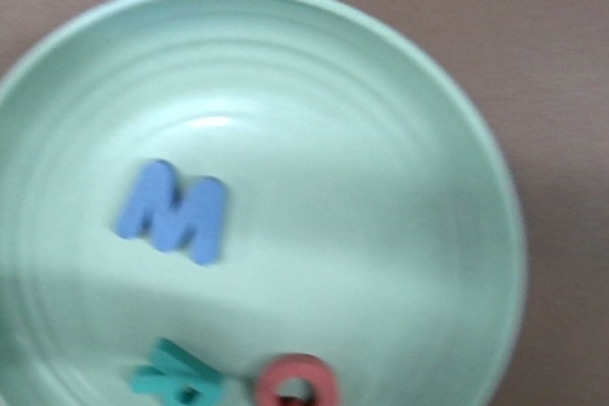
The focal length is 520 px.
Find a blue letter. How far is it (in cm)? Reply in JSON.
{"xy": [178, 220], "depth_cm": 18.7}
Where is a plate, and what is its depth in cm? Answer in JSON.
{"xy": [372, 235], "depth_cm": 18.9}
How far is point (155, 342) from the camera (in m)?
0.21
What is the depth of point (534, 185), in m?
0.18
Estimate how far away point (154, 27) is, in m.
0.17
